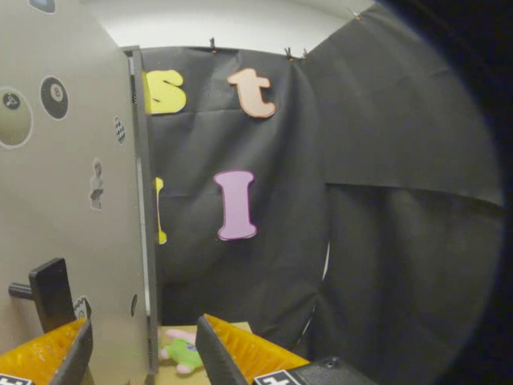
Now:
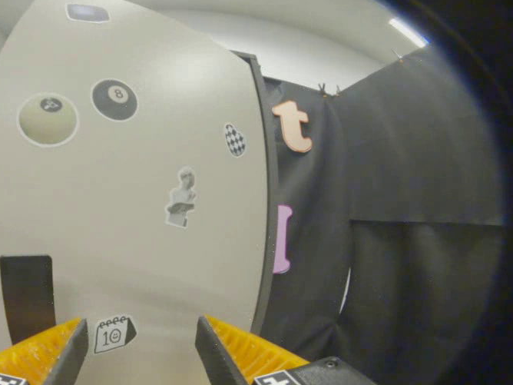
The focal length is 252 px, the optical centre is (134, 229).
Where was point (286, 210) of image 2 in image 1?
[245, 176]
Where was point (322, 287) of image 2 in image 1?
[299, 252]
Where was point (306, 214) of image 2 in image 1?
[271, 179]
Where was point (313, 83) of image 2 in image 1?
[278, 48]
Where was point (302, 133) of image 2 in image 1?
[263, 98]
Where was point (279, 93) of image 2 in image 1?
[237, 62]
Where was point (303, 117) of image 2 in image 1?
[264, 82]
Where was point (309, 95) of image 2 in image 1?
[272, 60]
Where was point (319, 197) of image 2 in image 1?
[286, 162]
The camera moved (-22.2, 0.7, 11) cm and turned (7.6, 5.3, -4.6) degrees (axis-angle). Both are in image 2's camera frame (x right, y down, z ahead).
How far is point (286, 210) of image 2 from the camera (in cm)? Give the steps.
Same point in image 1: (245, 176)
Lens distortion: too large to triangulate
Estimated depth ≈ 86.6 cm
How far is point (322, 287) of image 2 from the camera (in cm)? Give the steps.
Same point in image 1: (299, 252)
Lens distortion: too large to triangulate
Estimated depth ≈ 87.4 cm
